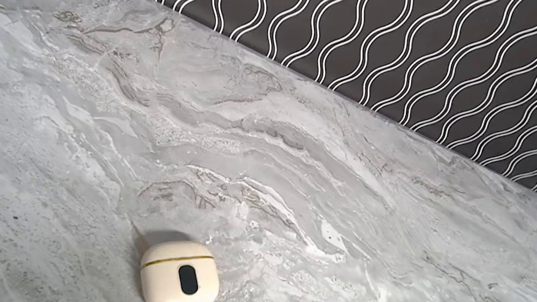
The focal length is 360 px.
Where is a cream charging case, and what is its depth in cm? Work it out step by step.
Location: (176, 266)
Edges: (142, 283), (216, 271)
Size in the image = sqrt((216 - 142)**2 + (283 - 271)**2) = 75 px
True size ~ 5.1 cm
Depth = focal length * true size / size in the image = 360 * 5.1 / 75 = 24.5 cm
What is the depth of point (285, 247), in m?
0.320
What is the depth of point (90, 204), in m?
0.261
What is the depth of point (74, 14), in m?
0.353
